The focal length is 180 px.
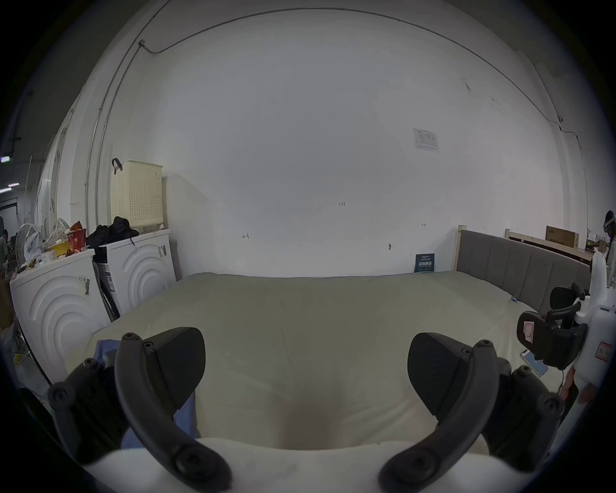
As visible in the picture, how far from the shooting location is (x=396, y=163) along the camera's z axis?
1.05 metres

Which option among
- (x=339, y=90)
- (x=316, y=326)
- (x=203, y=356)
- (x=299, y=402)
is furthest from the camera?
(x=339, y=90)

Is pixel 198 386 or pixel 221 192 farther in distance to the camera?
pixel 221 192

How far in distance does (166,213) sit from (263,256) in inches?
35.06

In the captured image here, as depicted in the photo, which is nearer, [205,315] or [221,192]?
[205,315]

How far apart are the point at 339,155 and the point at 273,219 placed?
595 mm

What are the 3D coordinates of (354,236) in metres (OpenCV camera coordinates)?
(0.293, -0.070, 1.147)

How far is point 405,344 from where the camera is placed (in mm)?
477

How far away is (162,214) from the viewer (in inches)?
42.36

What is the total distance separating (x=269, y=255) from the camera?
1.19 metres

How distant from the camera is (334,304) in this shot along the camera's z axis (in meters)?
0.78

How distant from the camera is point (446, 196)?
3.501ft

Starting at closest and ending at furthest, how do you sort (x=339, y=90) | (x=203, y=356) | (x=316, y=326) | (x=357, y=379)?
1. (x=203, y=356)
2. (x=357, y=379)
3. (x=316, y=326)
4. (x=339, y=90)

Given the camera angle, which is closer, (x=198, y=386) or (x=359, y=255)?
(x=198, y=386)

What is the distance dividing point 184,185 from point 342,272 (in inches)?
51.94

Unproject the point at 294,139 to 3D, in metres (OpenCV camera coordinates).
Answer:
(-0.088, -0.694, 1.039)

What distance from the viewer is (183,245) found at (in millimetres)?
1196

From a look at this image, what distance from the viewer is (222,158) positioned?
3.508ft

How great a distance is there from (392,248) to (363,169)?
56.3cm

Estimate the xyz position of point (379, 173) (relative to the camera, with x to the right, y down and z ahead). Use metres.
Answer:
(0.459, -0.482, 1.065)

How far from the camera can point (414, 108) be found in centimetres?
94.4

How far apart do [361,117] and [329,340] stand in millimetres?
1294

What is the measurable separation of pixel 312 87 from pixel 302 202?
84.9 centimetres
